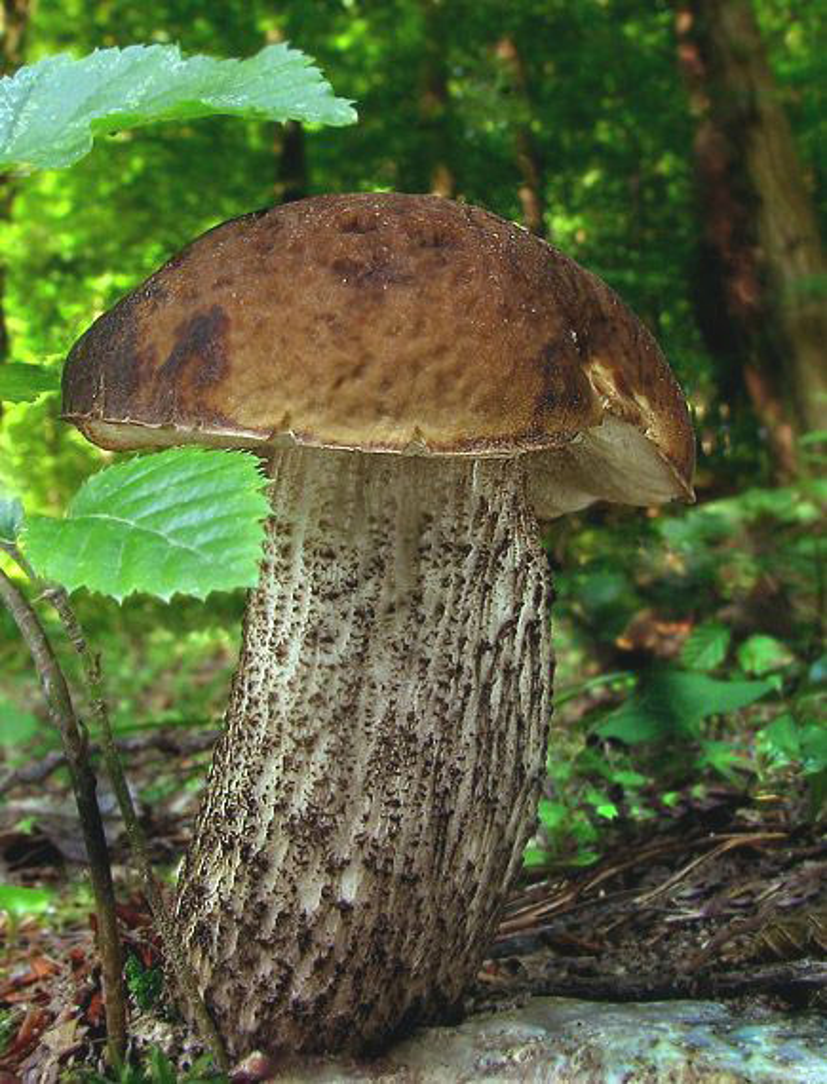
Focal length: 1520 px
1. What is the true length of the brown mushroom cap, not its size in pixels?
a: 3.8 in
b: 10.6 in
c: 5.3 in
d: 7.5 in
a: 3.8 in
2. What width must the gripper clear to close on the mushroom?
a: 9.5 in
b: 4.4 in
b: 4.4 in
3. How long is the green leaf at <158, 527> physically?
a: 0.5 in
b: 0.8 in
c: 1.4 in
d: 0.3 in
c: 1.4 in
